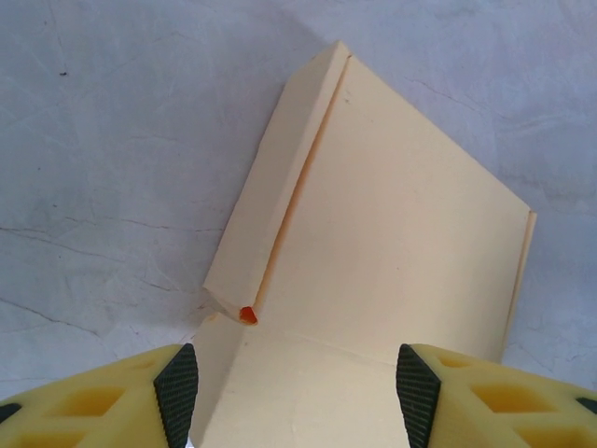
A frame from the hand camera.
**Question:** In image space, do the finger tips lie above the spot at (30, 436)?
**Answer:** Yes.

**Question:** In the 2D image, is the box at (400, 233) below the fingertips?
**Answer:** No.

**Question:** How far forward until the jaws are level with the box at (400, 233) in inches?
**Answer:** 2.4

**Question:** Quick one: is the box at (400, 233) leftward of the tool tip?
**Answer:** No.

